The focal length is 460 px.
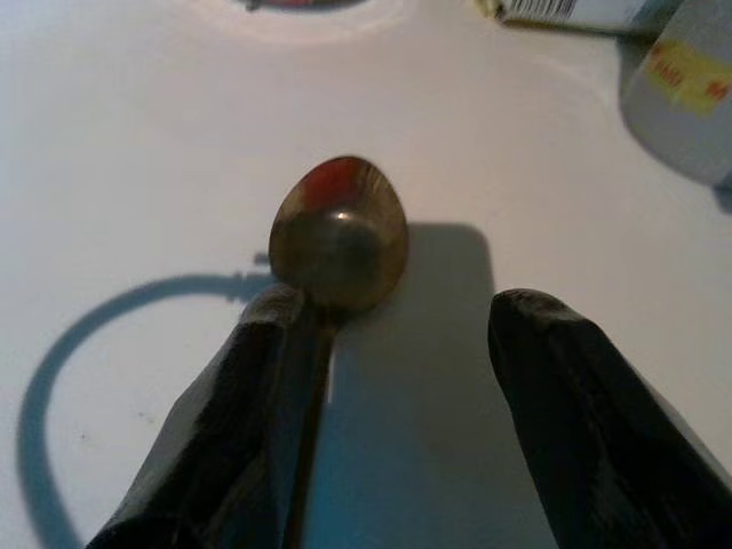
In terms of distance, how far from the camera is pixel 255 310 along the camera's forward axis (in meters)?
0.088

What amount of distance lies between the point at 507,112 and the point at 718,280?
0.097 meters

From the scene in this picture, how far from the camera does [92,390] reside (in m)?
0.113

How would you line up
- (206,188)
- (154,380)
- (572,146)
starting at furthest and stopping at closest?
(572,146)
(206,188)
(154,380)

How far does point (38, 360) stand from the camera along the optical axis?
115 mm

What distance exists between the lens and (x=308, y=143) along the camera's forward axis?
6.53 inches

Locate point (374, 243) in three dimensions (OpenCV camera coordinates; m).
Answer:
(0.003, -0.007, 0.127)

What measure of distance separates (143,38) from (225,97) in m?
0.051

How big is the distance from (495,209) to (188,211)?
0.331 feet

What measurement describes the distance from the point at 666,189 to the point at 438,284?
0.104 metres

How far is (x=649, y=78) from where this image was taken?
178 mm

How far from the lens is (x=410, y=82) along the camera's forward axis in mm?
192

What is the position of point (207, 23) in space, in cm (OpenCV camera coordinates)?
(-6.9, -10.7, 20.0)

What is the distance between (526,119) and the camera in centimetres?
18.7

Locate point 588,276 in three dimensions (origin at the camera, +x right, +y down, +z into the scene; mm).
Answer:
(71, 2, 147)

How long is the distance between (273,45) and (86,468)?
171mm

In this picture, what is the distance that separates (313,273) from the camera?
126 mm

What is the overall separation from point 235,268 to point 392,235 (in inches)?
1.83

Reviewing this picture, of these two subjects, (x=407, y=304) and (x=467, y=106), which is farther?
(x=467, y=106)

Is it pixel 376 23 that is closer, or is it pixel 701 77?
pixel 701 77

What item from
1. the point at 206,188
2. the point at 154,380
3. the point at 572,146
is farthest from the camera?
the point at 572,146

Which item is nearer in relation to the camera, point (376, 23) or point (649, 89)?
point (649, 89)

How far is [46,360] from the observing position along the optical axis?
0.380 ft
